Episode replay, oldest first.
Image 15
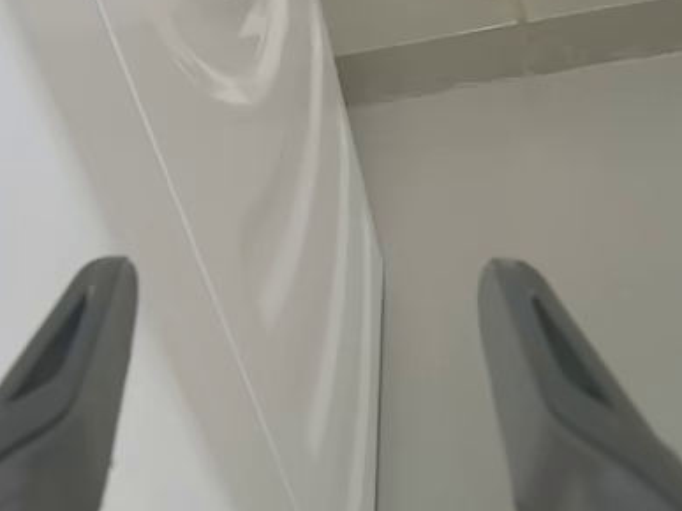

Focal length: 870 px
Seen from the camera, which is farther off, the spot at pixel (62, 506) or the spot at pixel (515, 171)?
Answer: The spot at pixel (515, 171).
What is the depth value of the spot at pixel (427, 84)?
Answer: ~96.6 centimetres.
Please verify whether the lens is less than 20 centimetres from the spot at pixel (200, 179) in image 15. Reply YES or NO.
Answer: NO.
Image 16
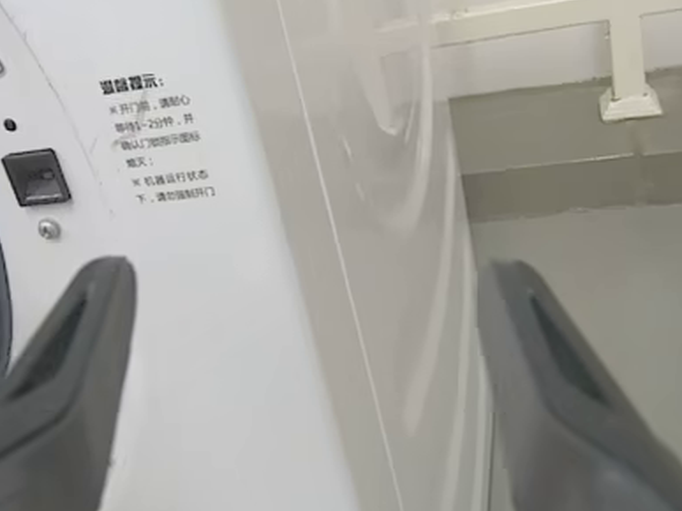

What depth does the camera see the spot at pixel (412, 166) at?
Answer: ~50.6 centimetres.
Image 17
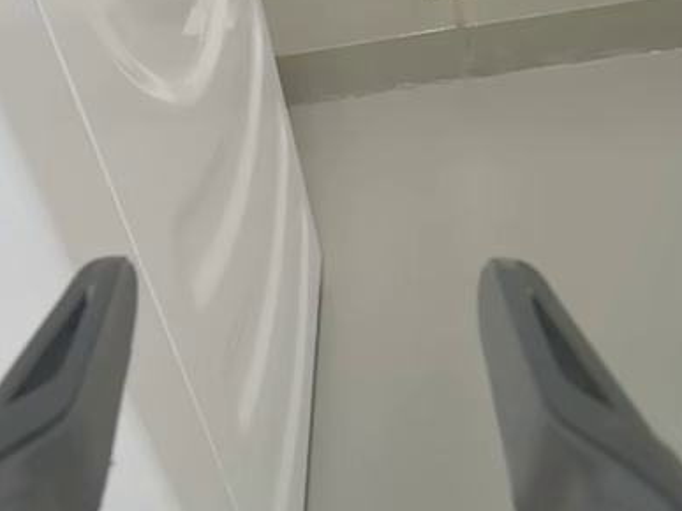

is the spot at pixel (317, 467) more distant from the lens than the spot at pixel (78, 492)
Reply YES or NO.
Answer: YES.
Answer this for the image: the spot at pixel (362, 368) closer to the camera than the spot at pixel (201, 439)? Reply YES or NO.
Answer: NO.
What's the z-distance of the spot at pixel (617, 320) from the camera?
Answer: ~70.0 centimetres.
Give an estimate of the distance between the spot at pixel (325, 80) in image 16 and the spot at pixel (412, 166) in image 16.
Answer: ~18.0 centimetres.
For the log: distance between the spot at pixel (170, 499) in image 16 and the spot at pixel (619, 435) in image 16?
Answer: ~31.3 centimetres.
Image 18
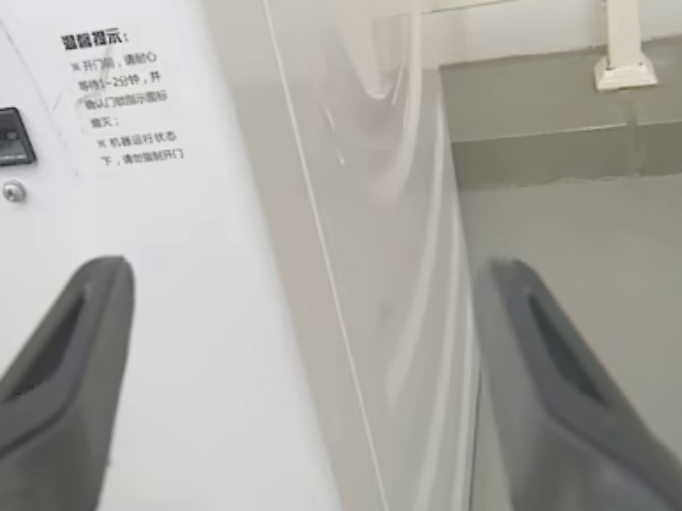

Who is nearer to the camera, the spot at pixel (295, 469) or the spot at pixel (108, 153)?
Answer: The spot at pixel (108, 153).
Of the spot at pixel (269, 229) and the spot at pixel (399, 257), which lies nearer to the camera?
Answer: The spot at pixel (269, 229).
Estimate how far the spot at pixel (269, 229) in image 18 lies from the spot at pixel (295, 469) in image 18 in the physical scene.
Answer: ~10.4 centimetres.
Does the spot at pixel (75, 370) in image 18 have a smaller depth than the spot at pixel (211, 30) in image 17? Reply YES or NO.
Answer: YES.
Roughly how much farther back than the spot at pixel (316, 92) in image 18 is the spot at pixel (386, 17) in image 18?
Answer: ~13.6 centimetres.
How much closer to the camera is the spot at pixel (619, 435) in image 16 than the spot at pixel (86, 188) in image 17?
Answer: 22.0 centimetres.
